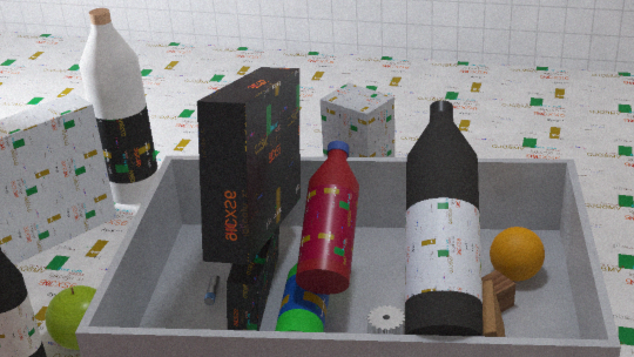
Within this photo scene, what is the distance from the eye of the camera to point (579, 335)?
3.697 ft

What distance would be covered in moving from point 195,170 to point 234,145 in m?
0.347

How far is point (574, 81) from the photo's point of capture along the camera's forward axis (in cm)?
176.4

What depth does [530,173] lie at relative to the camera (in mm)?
1282

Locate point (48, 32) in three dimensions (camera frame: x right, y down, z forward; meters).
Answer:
(-0.625, -0.340, 2.126)

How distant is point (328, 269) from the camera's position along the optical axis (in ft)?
3.562

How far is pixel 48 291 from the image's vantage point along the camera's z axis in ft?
4.195

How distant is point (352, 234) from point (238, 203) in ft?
0.586

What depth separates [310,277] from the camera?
1107mm

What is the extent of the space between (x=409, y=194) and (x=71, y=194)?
562 millimetres

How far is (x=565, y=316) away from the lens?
3.804 ft

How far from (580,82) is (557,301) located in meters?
0.700

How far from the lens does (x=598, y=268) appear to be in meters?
1.054

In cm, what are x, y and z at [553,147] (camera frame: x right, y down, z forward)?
(41.2, -5.4, 154.6)

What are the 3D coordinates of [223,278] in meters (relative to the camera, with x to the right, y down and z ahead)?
(-0.132, 0.143, 1.275)

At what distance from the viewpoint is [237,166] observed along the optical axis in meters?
1.017
